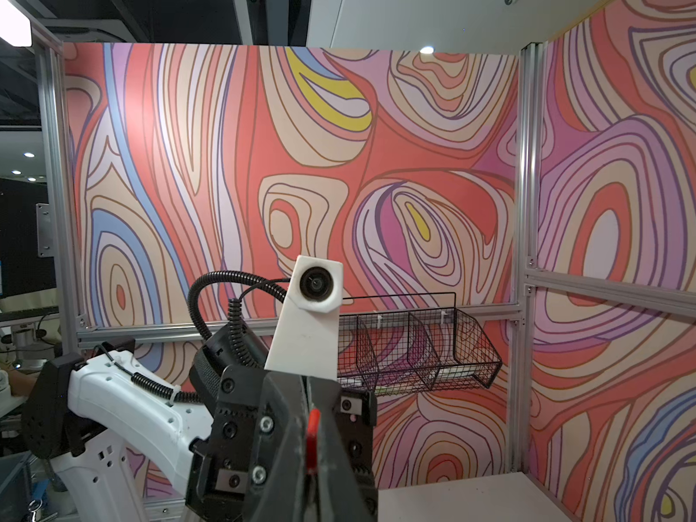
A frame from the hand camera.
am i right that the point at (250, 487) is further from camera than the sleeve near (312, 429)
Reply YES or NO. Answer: YES
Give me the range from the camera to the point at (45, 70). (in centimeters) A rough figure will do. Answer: 48 centimeters
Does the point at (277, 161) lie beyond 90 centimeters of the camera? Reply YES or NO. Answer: NO
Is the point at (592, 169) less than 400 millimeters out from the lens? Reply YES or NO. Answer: NO
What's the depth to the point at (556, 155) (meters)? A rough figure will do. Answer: 0.68 meters
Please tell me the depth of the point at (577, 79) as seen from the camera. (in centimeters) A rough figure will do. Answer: 63 centimeters
